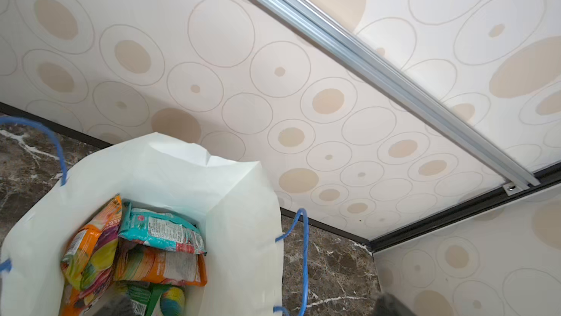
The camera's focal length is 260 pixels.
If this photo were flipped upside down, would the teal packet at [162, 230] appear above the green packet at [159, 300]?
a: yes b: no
b
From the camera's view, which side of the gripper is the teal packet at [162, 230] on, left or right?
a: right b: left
b
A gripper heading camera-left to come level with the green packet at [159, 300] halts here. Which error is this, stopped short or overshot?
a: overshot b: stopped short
b
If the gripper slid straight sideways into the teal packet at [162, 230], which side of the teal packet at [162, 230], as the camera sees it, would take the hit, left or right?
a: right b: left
a
